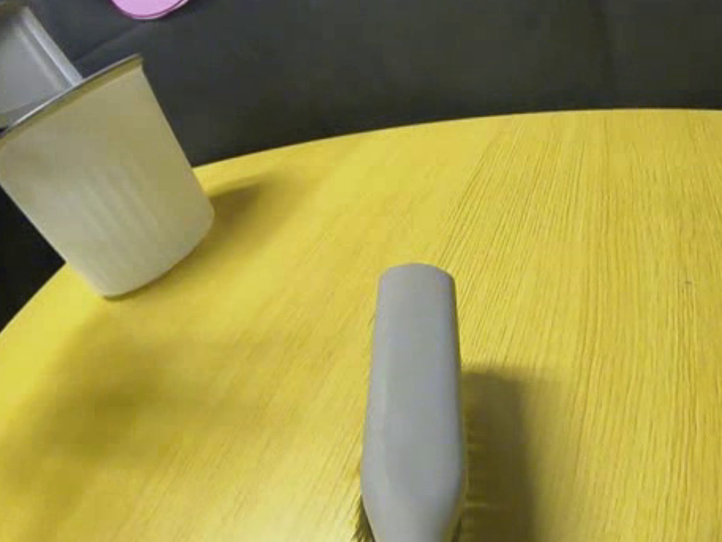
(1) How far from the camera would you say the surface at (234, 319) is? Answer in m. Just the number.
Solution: 0.352
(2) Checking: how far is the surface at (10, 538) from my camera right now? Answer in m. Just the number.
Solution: 0.234
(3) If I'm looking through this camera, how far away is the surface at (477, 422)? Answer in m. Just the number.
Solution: 0.212
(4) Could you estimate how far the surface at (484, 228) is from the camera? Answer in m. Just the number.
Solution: 0.348
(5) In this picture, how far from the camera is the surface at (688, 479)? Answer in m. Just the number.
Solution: 0.150
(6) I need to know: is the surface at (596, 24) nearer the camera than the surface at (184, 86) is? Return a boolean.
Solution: True
